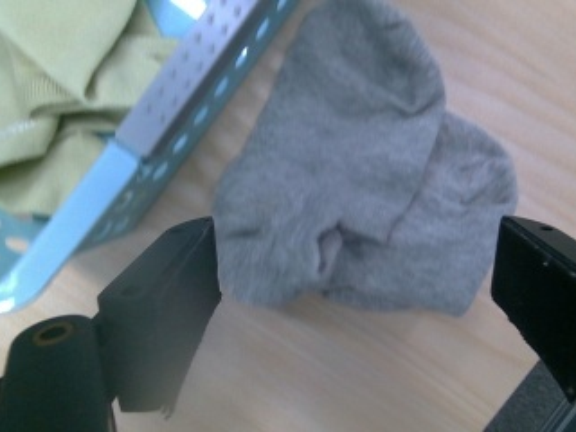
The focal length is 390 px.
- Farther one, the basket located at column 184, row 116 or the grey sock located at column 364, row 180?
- Farther: the grey sock
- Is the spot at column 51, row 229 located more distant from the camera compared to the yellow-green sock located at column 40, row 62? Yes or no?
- no
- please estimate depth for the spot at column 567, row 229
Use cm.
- 18.0 cm, roughly.
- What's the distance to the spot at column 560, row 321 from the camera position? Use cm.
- I'd estimate 7.0 cm.
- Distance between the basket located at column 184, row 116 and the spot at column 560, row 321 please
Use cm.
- 10.7 cm or so.
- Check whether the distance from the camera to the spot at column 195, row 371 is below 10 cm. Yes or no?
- no
